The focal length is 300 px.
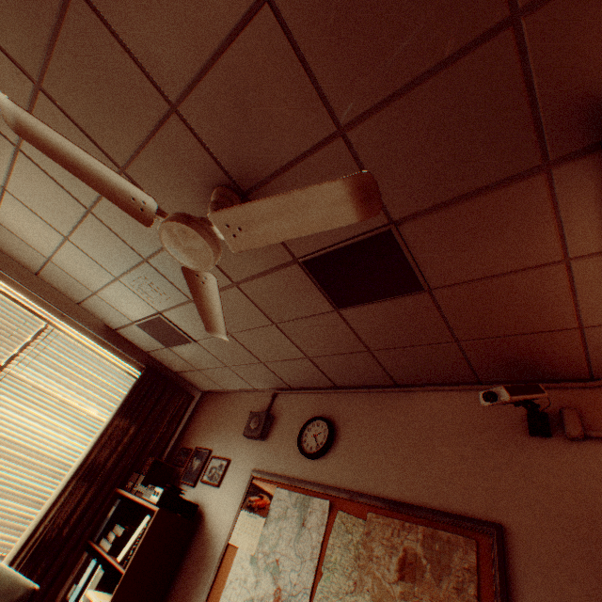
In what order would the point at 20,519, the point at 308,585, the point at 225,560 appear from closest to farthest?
the point at 308,585 → the point at 225,560 → the point at 20,519

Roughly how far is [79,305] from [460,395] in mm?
4476

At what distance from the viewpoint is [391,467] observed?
2412mm

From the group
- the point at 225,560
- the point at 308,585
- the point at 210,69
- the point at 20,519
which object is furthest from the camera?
the point at 20,519

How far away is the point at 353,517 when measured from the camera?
2.31m

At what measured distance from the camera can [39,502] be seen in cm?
337

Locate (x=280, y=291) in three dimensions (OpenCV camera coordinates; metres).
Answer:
(-0.16, -0.08, 2.36)

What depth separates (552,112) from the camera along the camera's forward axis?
1.09m

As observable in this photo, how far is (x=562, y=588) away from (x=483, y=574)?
0.35m

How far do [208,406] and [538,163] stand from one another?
4.64 m

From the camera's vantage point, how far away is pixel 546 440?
1.96 meters

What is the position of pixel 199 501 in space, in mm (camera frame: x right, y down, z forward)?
(-1132, 2249, 3371)

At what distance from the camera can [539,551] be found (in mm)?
1655

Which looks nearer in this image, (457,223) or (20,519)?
(457,223)

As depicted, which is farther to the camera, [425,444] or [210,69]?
[425,444]

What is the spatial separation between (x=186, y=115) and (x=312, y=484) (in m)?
2.91

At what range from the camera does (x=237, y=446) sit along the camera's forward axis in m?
3.62

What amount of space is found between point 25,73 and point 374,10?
1.90 meters

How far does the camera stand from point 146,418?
13.7 ft

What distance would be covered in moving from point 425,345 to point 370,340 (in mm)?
420

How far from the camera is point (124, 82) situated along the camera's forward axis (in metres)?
1.52

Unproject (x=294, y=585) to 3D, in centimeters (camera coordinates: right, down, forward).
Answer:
(-5, 212, 224)

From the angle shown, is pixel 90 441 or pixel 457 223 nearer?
pixel 457 223
